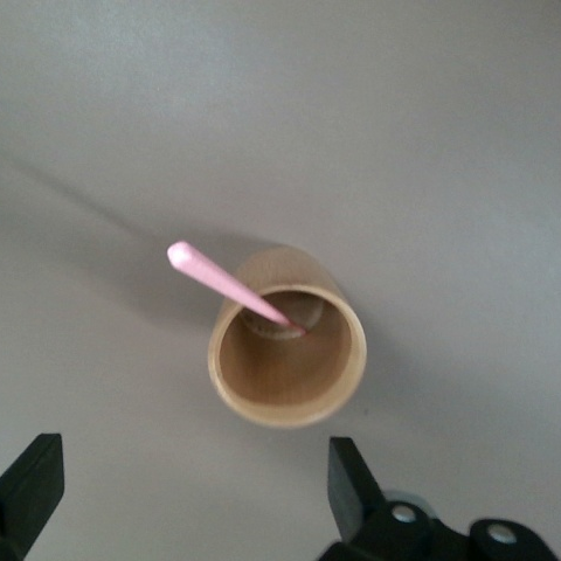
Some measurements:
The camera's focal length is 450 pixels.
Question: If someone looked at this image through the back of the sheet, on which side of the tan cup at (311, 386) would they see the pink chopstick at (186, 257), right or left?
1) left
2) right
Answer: 2

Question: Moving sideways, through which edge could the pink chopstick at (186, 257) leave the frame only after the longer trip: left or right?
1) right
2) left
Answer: 1

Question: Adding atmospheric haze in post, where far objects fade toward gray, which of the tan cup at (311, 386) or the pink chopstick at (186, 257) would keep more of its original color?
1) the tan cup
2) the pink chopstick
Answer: 2

